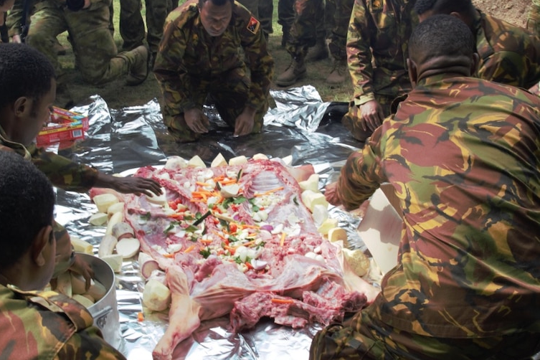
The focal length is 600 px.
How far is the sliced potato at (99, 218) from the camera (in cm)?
377.9
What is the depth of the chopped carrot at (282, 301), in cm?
298.8
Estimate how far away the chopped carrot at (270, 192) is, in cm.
394.3
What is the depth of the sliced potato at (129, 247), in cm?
345.1
